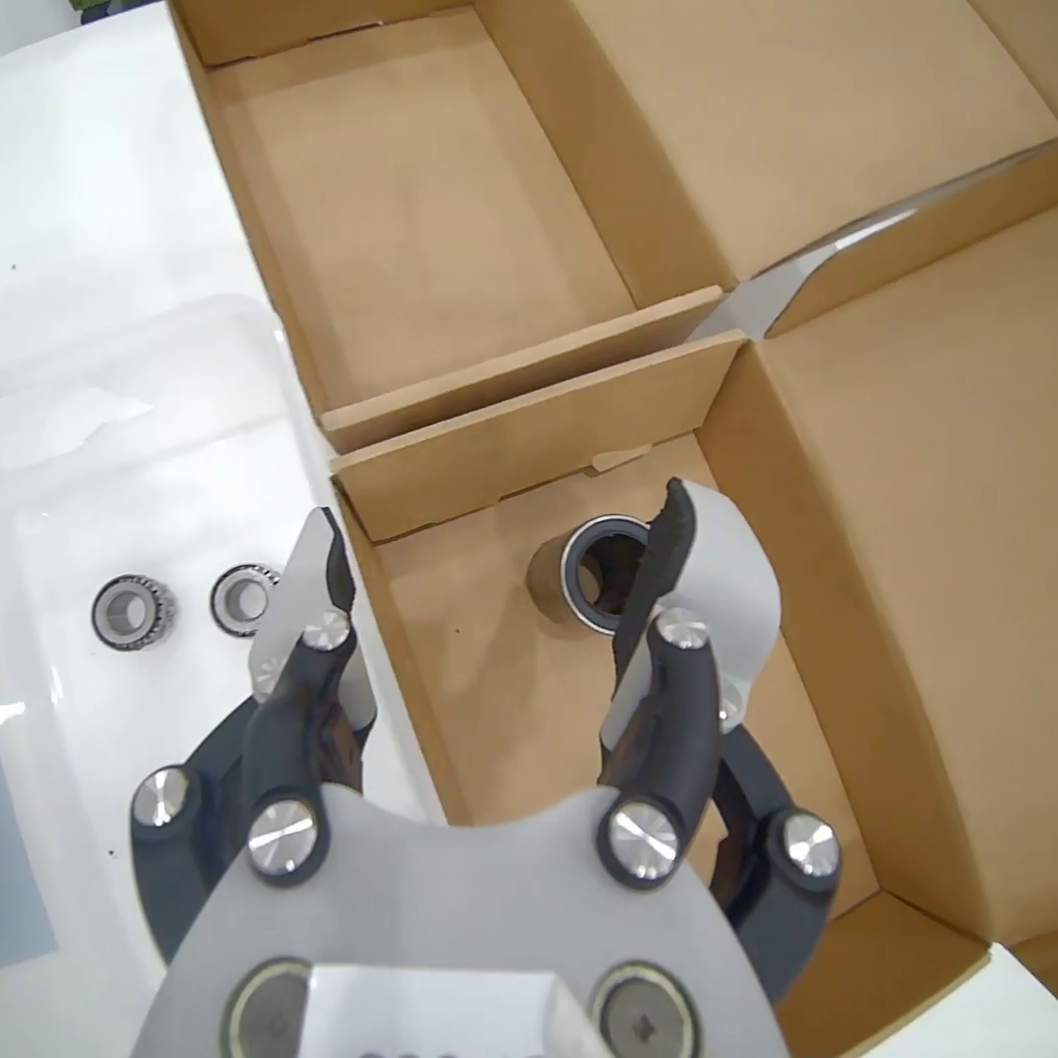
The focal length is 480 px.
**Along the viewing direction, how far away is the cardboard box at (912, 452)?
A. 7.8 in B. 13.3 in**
A.

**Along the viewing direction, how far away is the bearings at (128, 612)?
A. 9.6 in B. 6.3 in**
A.

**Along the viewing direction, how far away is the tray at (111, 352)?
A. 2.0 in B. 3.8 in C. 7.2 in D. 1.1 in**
C.

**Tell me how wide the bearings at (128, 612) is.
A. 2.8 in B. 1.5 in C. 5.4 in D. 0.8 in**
B.

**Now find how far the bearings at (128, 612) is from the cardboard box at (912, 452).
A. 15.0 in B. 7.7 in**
A.

